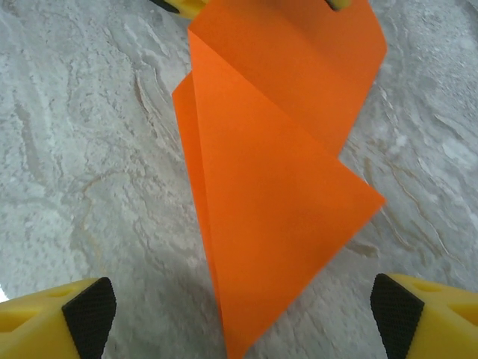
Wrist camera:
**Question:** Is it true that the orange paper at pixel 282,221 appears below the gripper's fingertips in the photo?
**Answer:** No

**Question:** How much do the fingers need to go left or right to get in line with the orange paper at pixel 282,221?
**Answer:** Right by 1.4 cm

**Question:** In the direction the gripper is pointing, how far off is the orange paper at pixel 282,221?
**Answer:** 1.9 cm

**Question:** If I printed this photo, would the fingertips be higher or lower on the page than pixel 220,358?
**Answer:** Higher

